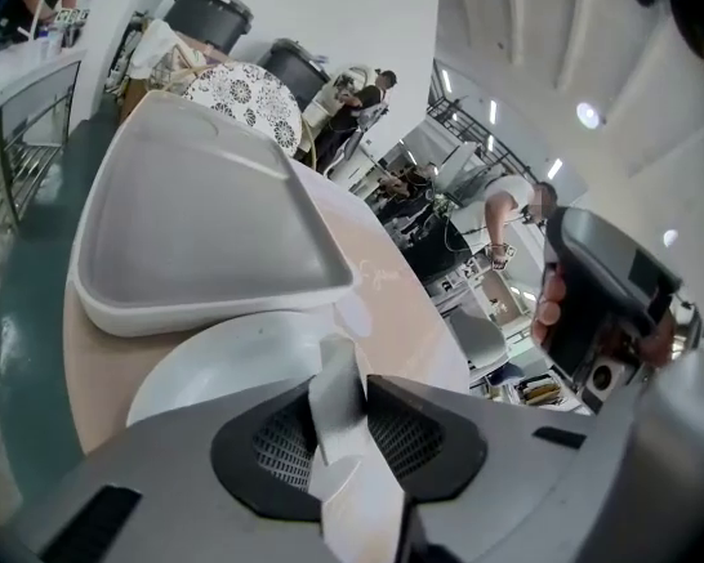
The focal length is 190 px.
Hey, which is nearer the camera, pixel (249, 177) or pixel (391, 144)?
=> pixel (249, 177)
How far is it from pixel (310, 114) over to pixel (420, 366)? Measure in mm.
=> 2671
Which one's further back, pixel (344, 277) or pixel (424, 317)?
=> pixel (424, 317)
How far is pixel (249, 177) to pixel (391, 144)? Measure in mm.
=> 4228
Guess how far pixel (310, 114) is from the lens. Measure in mm.
=> 1838
